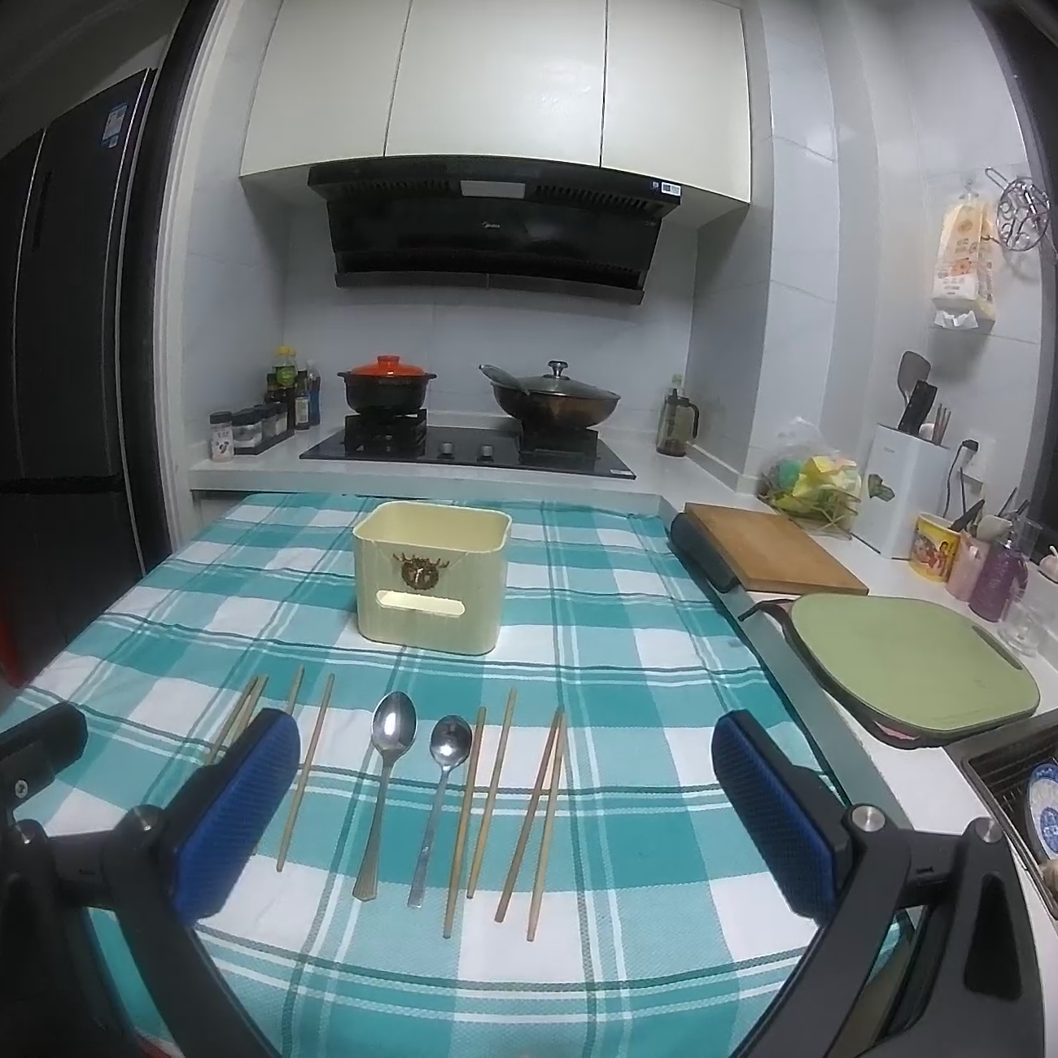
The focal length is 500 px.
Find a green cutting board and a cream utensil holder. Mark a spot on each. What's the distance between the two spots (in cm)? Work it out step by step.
Green cutting board: pixel (916, 662), depth ~ 42.4 cm
Cream utensil holder: pixel (428, 563), depth ~ 50.0 cm
Offset in the image plane ~ 56.6 cm
Depth offset = 50.0 - 42.4 = 7.6 cm
Total distance = sqrt(offset in the image plane**2 + depth offset**2) = sqrt(56.6**2 + 7.6**2) = 57.1 cm
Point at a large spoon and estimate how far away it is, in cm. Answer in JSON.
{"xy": [396, 714], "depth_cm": 41.8}
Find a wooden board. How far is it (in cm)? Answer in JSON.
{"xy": [767, 548], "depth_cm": 68.9}
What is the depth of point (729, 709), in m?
0.47
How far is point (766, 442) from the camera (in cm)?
100.9
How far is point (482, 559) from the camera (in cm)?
49.6
